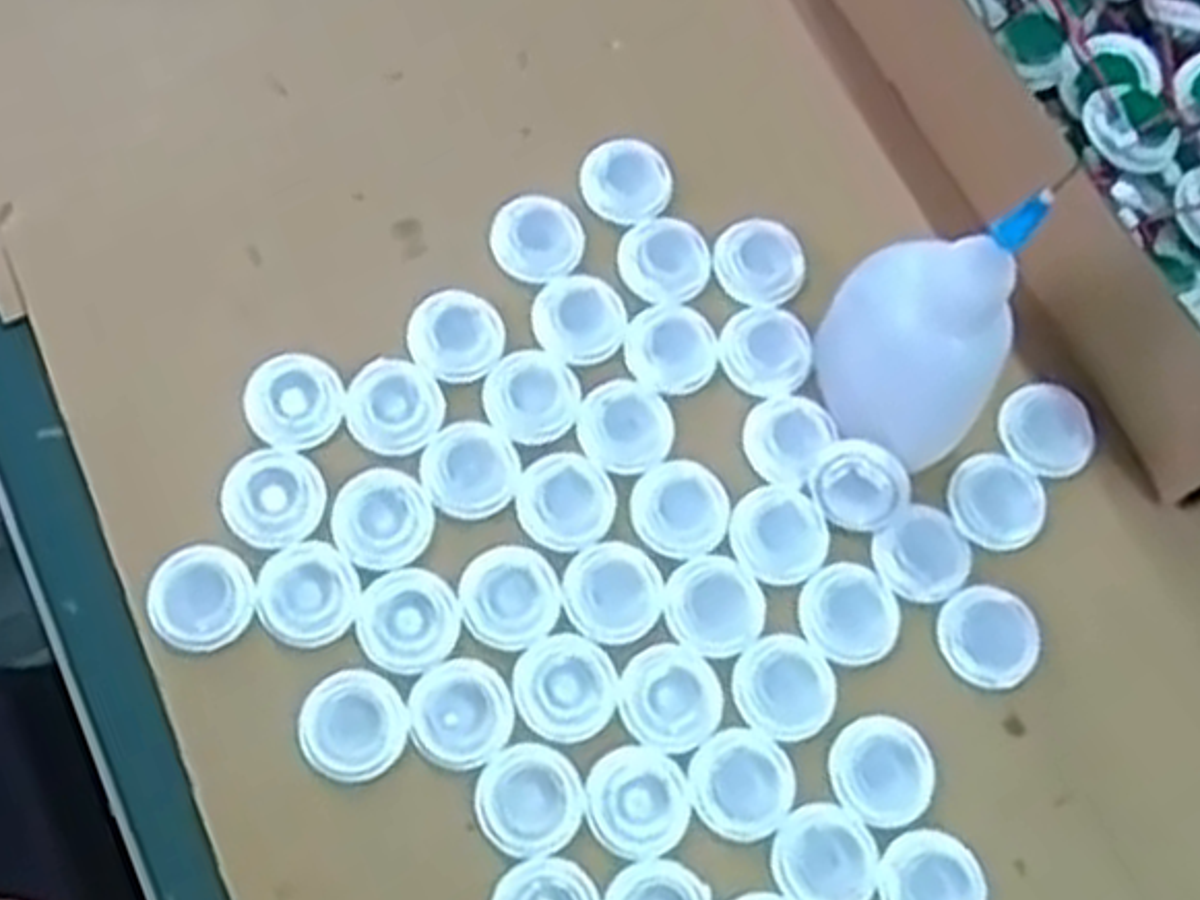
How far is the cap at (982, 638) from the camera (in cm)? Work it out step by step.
Endpoints: (987, 583), (987, 693)
Actual size: about 2.5 cm
Size in pixels = 693 - 583 = 110 px
Focal length: about 1570 px
Depth = focal length * actual size / size in pixels = 1570 * 2.5 / 110 = 35.7 cm
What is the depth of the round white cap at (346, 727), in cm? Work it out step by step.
Endpoints: (354, 669), (354, 787)
Actual size: about 2.6 cm
Size in pixels = 787 - 669 = 118 px
Depth = focal length * actual size / size in pixels = 1570 * 2.6 / 118 = 34.6 cm
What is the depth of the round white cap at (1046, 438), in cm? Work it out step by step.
Endpoints: (996, 432), (1096, 432)
Actual size: about 2.4 cm
Size in pixels = 1096 - 996 = 100 px
Depth = focal length * actual size / size in pixels = 1570 * 2.4 / 100 = 37.7 cm
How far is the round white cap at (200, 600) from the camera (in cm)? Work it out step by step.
Endpoints: (200, 543), (200, 656)
Actual size: about 2.5 cm
Size in pixels = 656 - 543 = 113 px
Depth = focal length * actual size / size in pixels = 1570 * 2.5 / 113 = 34.7 cm
